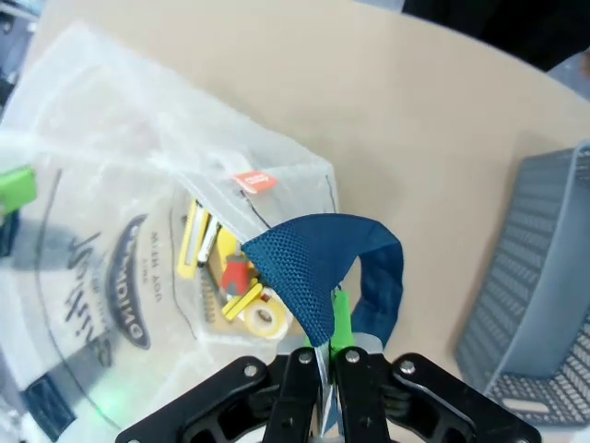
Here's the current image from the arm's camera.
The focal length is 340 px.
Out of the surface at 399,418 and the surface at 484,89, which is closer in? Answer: The surface at 399,418
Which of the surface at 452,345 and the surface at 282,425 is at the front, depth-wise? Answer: The surface at 282,425
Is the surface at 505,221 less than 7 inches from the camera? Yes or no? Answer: No
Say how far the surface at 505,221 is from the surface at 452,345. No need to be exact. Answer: 7 inches
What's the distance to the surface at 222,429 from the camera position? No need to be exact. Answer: 3 inches
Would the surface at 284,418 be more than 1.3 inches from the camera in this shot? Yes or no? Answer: Yes
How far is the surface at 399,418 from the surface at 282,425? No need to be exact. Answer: 2 inches
